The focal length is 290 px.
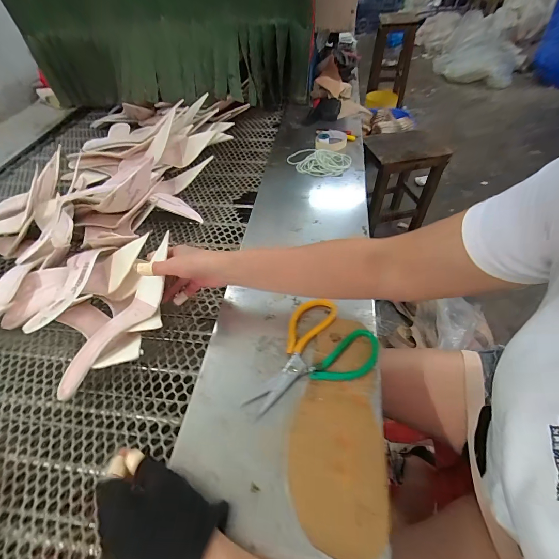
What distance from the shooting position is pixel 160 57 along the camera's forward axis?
917 millimetres

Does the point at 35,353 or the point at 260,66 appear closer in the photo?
the point at 35,353

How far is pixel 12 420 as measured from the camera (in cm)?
39.1

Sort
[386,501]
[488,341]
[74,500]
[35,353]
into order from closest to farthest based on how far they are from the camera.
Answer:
[386,501] < [74,500] < [35,353] < [488,341]

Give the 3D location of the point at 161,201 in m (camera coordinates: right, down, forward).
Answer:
(-0.245, -0.162, 0.611)

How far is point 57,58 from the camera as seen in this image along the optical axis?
2.941 feet

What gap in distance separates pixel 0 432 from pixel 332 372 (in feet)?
1.442

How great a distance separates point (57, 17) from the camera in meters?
0.861

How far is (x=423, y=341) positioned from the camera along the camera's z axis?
3.390 feet

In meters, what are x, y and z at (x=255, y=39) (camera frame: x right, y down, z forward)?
(-0.064, -0.654, 0.796)

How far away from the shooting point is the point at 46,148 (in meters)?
0.905

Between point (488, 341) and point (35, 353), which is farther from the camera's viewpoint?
point (488, 341)

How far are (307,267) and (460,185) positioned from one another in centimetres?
194.3

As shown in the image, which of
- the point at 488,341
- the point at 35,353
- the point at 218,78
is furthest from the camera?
the point at 488,341

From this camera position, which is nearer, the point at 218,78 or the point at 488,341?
the point at 218,78

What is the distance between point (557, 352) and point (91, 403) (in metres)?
0.507

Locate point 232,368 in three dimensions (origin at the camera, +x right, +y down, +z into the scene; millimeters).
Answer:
(-62, 118, 390)

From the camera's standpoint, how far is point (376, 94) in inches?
89.61

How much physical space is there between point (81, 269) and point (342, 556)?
1.592 ft

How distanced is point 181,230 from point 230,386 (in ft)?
1.235

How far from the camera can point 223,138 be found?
79.3 centimetres

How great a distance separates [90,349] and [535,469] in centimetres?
48.7

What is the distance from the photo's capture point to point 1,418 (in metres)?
0.394
